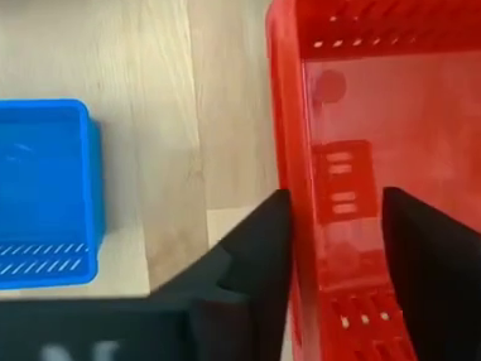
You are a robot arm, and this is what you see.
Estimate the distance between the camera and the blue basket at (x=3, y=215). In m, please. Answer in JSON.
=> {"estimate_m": 0.295}
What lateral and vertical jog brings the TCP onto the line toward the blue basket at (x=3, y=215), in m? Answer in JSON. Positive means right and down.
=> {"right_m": -0.228, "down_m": 0.096}
